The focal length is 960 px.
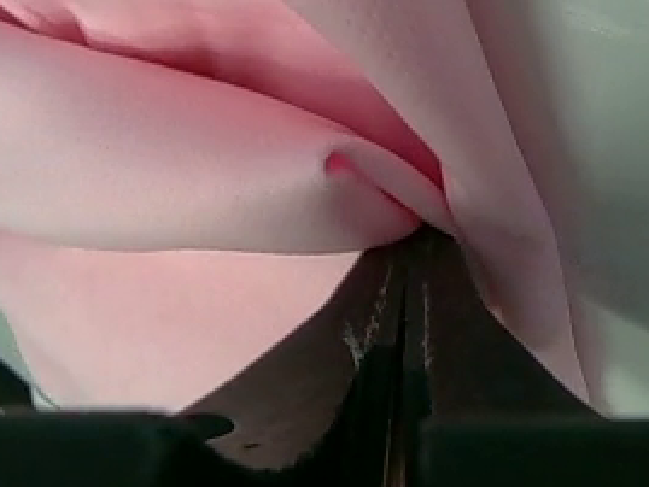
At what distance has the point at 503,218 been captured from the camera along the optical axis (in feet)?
0.430

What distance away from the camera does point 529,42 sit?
11.0 cm

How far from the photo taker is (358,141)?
0.455 feet

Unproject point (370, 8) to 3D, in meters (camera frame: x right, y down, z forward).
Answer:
(0.006, -0.030, 0.120)

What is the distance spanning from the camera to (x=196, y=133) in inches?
6.17

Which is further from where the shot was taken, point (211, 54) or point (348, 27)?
point (211, 54)

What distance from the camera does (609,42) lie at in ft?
0.332

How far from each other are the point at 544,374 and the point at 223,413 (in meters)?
0.029

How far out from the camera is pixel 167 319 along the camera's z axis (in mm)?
225

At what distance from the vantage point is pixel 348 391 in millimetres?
85

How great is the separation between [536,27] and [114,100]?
0.087m

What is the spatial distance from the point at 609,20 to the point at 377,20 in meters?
0.033

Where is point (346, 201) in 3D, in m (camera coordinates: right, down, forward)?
(0.003, -0.006, 0.142)

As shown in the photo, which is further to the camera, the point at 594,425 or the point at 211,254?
the point at 211,254

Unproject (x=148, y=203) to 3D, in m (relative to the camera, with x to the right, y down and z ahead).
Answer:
(-0.030, -0.007, 0.171)

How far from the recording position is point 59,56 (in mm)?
181

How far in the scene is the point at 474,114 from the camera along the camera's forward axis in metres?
0.123

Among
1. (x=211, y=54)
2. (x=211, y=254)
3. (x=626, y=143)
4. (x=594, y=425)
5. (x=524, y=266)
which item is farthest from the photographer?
(x=211, y=254)

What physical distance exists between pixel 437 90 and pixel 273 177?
0.034 metres

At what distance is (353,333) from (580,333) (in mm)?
57

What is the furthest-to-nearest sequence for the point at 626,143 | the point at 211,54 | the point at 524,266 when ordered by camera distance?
the point at 211,54 > the point at 524,266 > the point at 626,143

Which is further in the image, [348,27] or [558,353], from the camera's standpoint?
[558,353]

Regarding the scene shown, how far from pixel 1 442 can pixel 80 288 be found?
20.9cm
